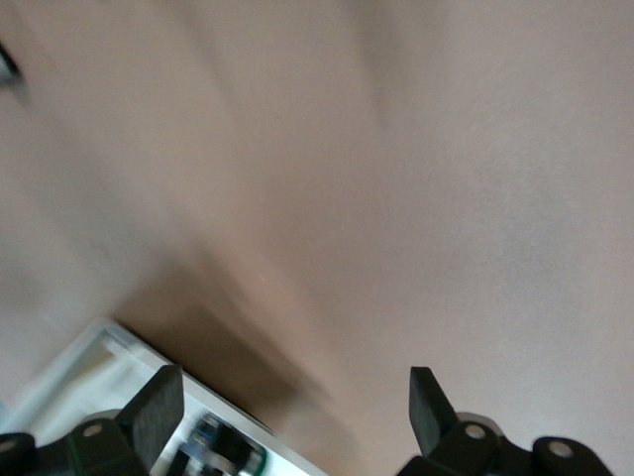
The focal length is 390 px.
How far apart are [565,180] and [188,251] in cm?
29.6

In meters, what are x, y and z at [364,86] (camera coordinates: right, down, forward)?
(0.026, -0.092, 0.227)

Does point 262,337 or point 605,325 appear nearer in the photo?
point 605,325

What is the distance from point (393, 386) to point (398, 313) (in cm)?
10.9

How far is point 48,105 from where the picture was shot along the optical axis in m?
0.290

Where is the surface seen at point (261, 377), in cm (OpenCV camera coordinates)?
(-6.9, 15.8, 45.0)

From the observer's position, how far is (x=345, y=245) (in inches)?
11.86

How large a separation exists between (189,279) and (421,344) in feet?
0.745

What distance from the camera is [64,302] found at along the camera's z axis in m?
0.454

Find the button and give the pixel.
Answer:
(223, 451)

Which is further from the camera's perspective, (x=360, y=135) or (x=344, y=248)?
(x=344, y=248)

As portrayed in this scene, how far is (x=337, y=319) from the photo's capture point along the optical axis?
0.356m

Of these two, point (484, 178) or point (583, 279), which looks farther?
point (583, 279)

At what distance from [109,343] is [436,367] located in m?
0.358

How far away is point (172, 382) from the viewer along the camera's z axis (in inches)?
5.57

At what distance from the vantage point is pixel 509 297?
0.293m

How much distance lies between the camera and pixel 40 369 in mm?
585

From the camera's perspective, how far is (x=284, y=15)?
215mm
